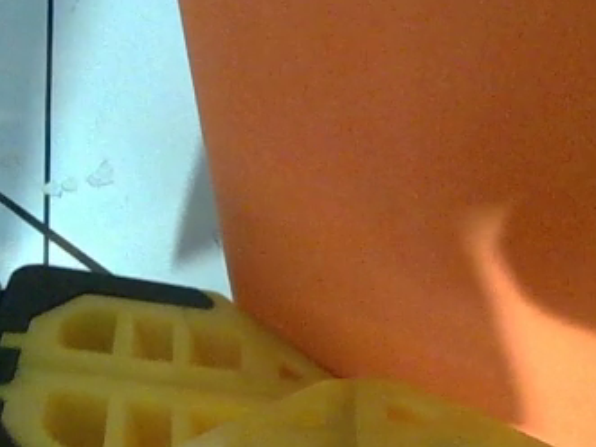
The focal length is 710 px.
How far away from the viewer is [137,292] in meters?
0.145

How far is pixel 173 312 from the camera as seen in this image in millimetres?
143

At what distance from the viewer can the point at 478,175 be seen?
7.1cm

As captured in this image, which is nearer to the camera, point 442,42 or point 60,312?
point 442,42

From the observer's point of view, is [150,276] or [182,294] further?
[150,276]

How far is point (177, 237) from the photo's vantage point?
18.4 cm

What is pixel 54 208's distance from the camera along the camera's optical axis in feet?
0.765

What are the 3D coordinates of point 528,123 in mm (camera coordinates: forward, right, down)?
(65, 22, -9)

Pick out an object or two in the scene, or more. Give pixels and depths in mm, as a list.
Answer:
- sheet (483, 40): 65 mm

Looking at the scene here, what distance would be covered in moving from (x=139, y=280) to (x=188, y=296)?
0.010 meters

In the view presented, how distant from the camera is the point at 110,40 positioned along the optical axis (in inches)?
7.57

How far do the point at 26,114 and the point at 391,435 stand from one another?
200mm

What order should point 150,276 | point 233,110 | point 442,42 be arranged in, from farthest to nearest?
point 150,276
point 233,110
point 442,42

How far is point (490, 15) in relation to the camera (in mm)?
64

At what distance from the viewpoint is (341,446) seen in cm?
7.4

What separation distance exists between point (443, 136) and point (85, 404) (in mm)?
81

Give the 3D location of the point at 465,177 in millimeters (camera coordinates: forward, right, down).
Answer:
(72, 17, -5)

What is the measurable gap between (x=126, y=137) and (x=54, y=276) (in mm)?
60
